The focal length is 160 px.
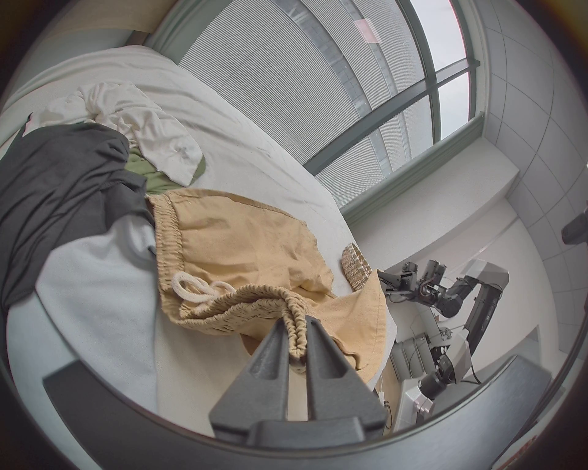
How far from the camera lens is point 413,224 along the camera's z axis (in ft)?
5.687

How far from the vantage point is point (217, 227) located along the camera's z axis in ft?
0.656

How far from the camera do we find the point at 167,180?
0.206 m

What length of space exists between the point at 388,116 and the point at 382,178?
786 mm

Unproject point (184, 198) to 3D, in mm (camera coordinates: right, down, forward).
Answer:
(-158, -54, 198)

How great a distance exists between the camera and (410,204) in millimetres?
1786

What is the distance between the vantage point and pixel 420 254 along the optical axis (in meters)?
1.814

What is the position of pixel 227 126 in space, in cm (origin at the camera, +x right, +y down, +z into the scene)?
(-25.1, -40.9, 49.6)

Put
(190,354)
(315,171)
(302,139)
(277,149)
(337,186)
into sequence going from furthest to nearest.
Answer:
(337,186), (315,171), (302,139), (277,149), (190,354)

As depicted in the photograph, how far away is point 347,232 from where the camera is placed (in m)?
1.178

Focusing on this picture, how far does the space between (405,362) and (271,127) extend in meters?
3.145

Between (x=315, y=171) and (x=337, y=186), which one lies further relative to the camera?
(x=337, y=186)

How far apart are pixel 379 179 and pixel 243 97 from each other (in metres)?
1.651

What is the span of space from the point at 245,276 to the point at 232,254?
0.036 meters

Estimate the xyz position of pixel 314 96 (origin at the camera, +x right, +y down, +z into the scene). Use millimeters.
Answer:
(159, -1048, 951)

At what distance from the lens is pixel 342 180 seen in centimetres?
161.1

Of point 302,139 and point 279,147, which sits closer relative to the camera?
point 279,147

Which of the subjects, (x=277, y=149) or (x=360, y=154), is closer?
(x=277, y=149)

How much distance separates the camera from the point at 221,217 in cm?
21.2

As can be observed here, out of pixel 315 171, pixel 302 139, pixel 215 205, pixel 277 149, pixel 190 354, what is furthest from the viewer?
pixel 315 171

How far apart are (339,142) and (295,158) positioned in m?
0.430

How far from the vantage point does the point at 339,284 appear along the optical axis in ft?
1.716

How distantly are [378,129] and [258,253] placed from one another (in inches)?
62.81
